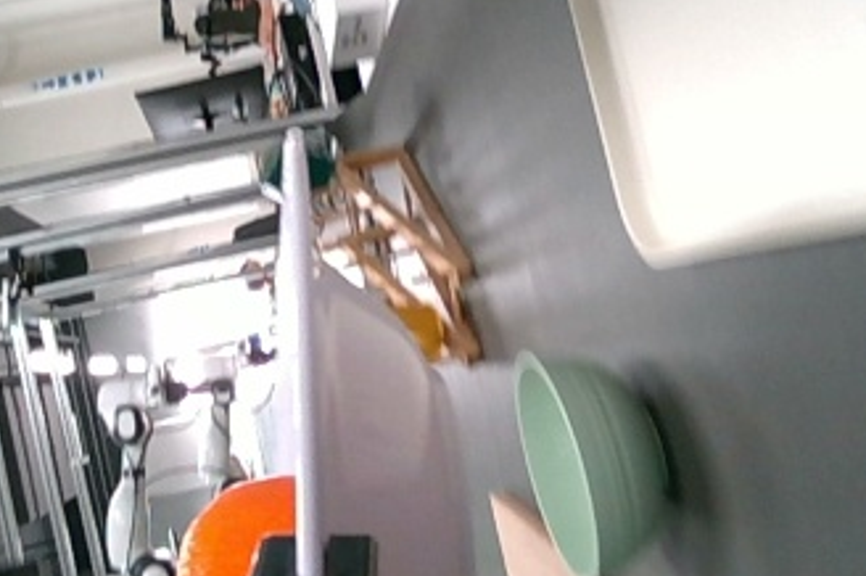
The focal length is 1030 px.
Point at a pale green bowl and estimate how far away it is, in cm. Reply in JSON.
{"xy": [587, 432], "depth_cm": 53.5}
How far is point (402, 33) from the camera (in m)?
1.052
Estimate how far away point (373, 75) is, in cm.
131.4
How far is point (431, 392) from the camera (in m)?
0.190
